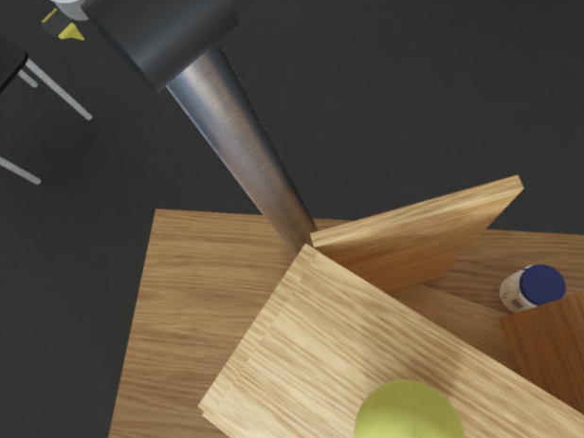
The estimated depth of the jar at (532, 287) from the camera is 72.1cm.
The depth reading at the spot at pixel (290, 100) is 203.4cm.
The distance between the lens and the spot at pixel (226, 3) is 29.0cm.
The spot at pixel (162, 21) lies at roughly 27.5cm from the camera.
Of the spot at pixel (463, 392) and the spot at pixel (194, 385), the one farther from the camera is the spot at pixel (194, 385).
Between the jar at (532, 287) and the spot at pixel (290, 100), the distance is 151.6cm.
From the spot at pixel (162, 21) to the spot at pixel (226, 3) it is 4.4cm.
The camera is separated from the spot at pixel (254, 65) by 212.0cm.
